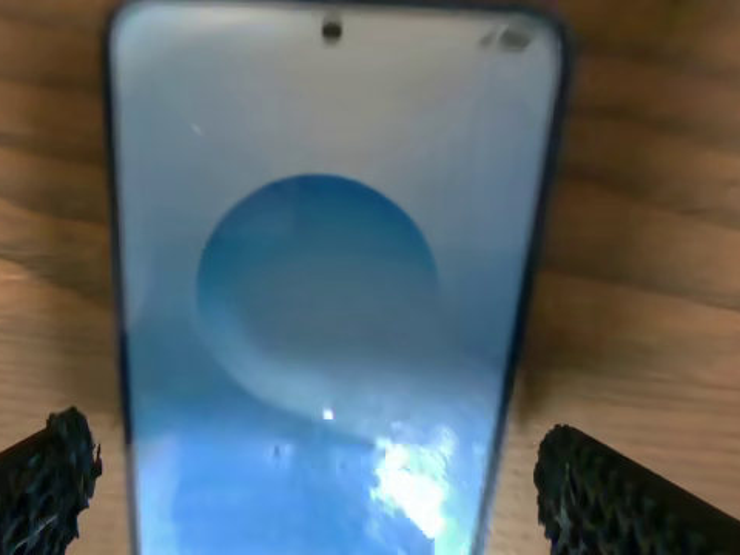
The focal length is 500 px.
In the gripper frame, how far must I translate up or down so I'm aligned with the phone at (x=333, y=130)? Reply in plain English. In the gripper's frame, the phone sits relative to its pointing line, up or down, at 5.6 centimeters up.
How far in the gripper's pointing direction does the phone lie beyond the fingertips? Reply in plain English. Projected onto the approach axis, the distance from the fingertips to the phone comes to 2.2 centimeters.
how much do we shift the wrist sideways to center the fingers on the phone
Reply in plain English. Measured sideways from the fingers, the position of the phone is 0.4 centimeters right.
